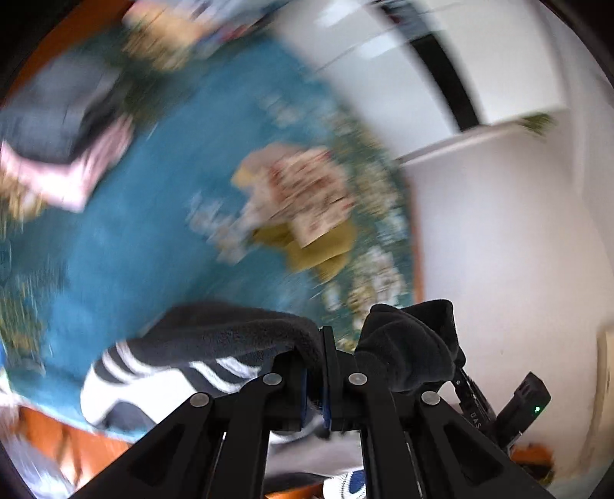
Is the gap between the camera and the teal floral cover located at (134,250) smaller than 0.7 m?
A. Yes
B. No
A

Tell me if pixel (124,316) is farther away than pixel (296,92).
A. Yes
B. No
B

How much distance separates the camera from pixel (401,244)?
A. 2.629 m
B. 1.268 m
B

